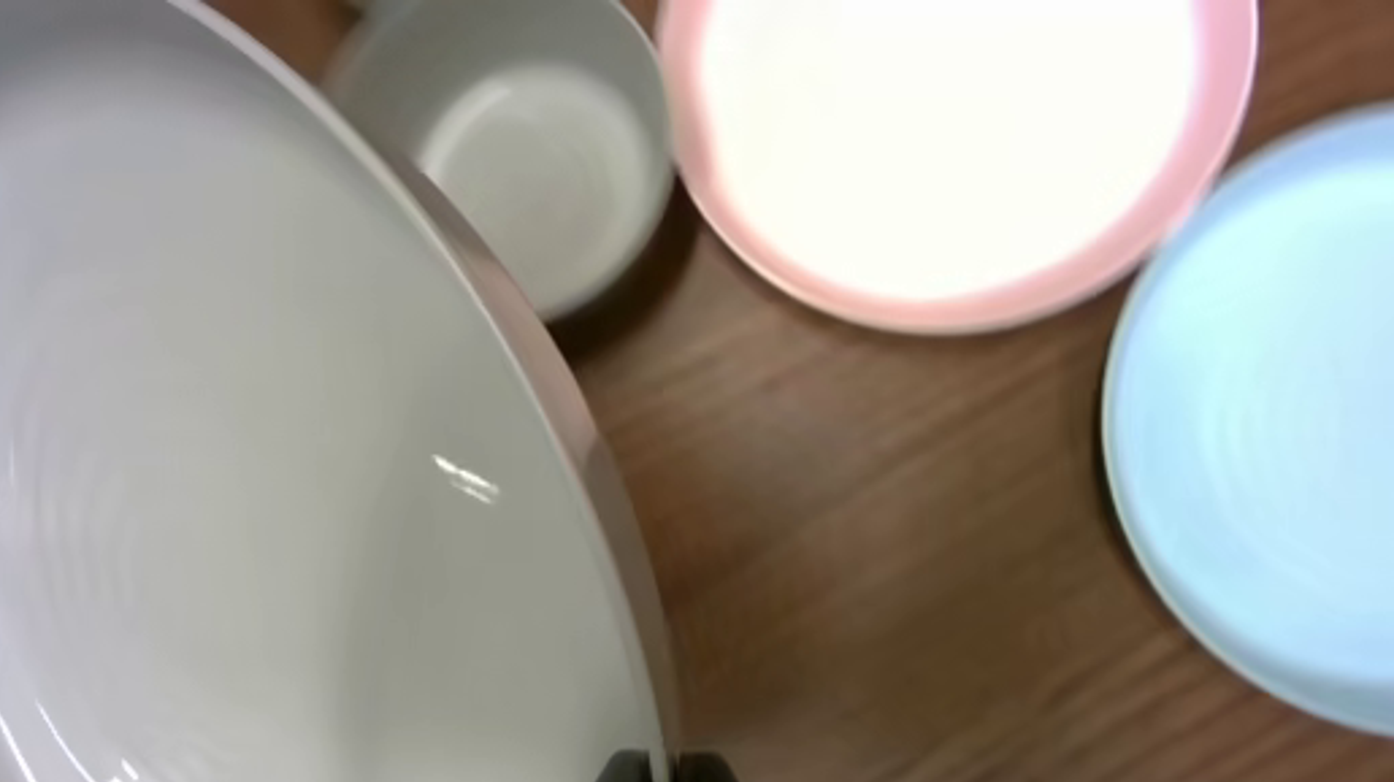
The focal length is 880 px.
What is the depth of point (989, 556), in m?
0.288
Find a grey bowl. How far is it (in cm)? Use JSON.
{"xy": [531, 136], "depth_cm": 31.9}
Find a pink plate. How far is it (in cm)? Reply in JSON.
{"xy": [948, 147], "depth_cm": 29.4}
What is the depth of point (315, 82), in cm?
33.4
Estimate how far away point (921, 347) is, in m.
0.293
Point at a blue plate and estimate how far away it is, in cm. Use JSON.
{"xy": [1327, 407], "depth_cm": 27.1}
